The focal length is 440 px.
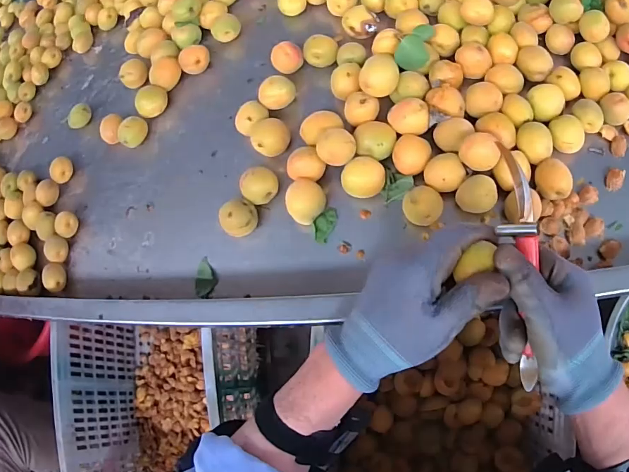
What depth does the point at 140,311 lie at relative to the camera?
44.6 cm

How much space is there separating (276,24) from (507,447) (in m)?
0.746

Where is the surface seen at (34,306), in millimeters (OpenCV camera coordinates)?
(-388, 97, 496)

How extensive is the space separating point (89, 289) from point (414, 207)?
0.439 metres

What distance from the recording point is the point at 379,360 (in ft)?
1.008

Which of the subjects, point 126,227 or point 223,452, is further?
point 126,227

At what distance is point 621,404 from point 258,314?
1.085 feet

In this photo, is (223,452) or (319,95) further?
(319,95)

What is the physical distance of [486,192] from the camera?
0.417 metres

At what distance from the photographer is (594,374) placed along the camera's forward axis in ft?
0.804

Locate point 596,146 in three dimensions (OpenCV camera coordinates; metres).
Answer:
(0.341, -0.110, 0.442)

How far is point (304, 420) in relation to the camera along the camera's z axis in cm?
31.2

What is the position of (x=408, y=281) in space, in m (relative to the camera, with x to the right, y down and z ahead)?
(0.065, 0.032, 0.296)

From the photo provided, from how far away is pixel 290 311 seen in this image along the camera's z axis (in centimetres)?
41.2

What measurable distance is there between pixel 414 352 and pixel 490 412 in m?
0.405

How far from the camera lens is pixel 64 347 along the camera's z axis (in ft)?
2.280

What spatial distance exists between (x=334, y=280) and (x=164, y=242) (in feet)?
0.737

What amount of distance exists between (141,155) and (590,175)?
582 mm

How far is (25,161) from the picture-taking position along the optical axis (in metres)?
0.636

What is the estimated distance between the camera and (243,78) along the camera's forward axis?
1.914 feet
